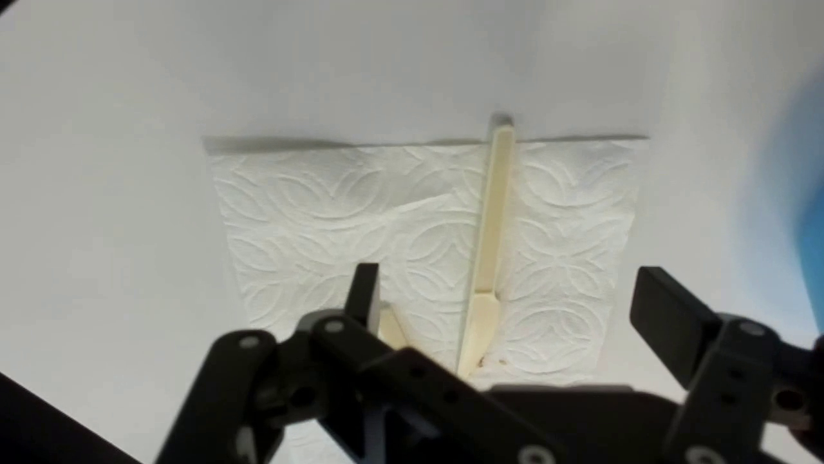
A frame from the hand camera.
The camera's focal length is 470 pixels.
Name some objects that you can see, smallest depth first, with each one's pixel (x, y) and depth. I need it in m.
- white paper napkin: [299, 224], 0.208 m
- beige plastic knife: [482, 318], 0.238 m

